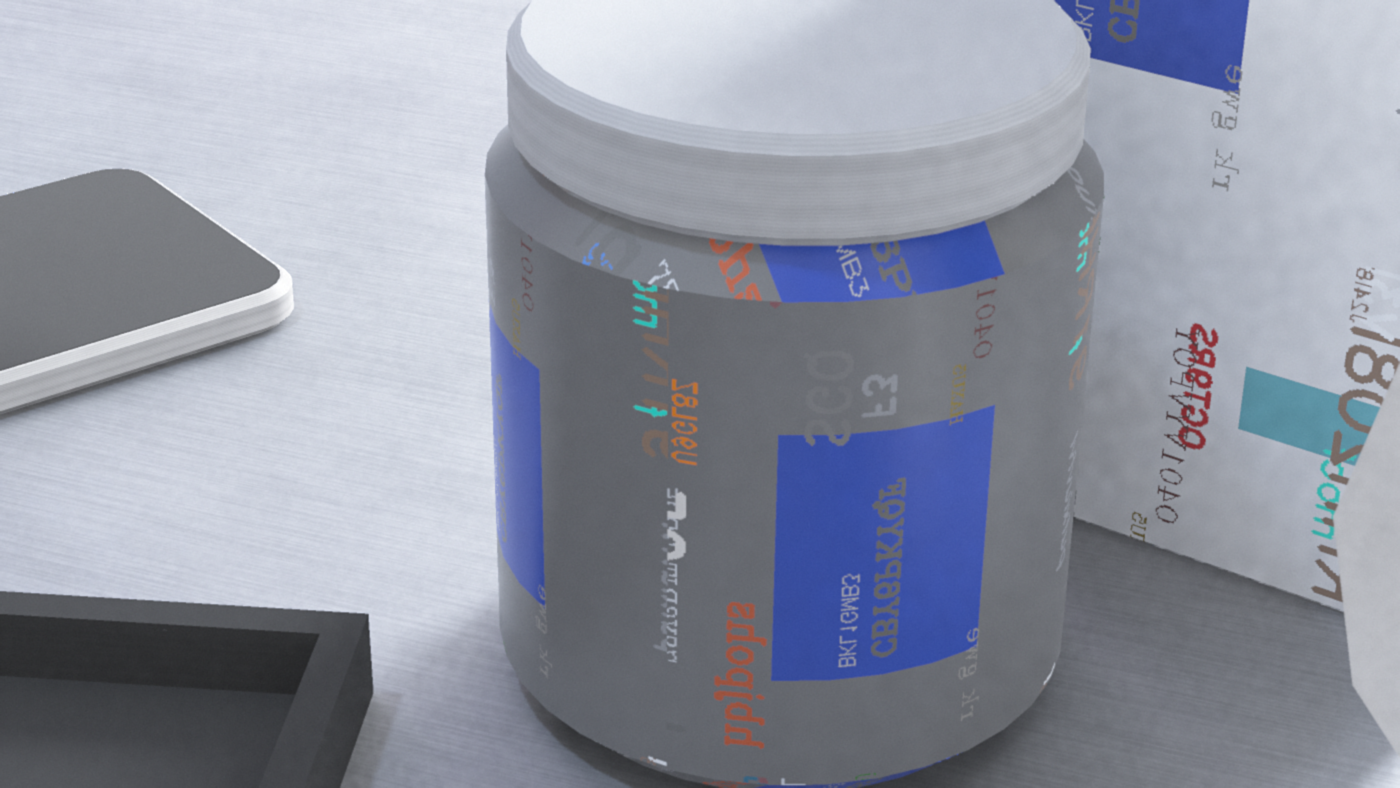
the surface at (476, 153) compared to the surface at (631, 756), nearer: the surface at (631, 756)
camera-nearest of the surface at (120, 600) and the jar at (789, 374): the jar at (789, 374)
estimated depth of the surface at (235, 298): 47 cm
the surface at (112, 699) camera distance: 37 cm
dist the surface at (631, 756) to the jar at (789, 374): 7 cm
